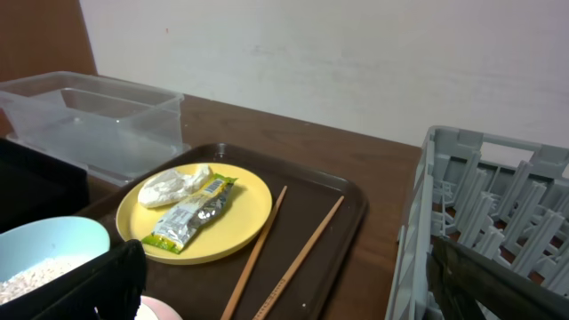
Suppose you drive the end effector forward by 140 millimetres. Would you still come up short of the white tissue at pixel (172, 185)?
(A) No
(B) Yes
=> B
Suppose you drive the end effector forward by 80 millimetres. Would you still come up short of the yellow plate at pixel (222, 238)?
(A) No
(B) Yes
=> B
Where does the white tissue at pixel (172, 185) sit laterally compared with the fingertips?
(A) 145 millimetres right
(B) 145 millimetres left
=> B
does the tool need to go right to center on the yellow plate at pixel (222, 238)
(A) No
(B) Yes
=> A
